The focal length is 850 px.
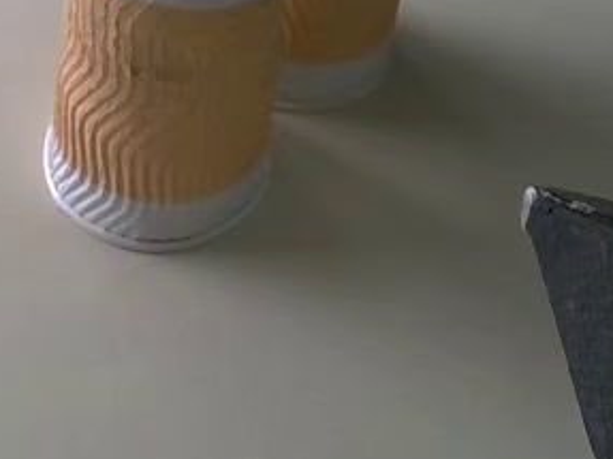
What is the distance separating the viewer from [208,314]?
0.745 ft

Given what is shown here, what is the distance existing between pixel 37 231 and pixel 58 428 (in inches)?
2.25

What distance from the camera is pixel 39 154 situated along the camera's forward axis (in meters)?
0.24

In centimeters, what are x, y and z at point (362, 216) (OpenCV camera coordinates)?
(1.6, -0.4, 25.9)

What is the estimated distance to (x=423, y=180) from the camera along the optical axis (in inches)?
10.80

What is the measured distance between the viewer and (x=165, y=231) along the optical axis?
0.771ft

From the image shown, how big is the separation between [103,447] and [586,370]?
0.14 meters

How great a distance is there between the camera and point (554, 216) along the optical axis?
3.95 inches

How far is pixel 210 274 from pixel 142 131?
4.7cm

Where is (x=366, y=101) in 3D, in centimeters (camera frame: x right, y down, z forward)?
(1.9, -4.3, 29.0)

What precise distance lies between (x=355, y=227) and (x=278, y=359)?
0.05 m

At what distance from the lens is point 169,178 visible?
0.22 meters

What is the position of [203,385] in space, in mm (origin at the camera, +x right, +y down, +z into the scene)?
(-26, 39, 215)

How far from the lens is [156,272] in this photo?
23.1cm

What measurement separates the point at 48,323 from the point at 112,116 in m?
0.06

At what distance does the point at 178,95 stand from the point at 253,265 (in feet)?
0.19

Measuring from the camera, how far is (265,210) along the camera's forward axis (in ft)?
0.83

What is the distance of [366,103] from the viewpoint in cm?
29.1
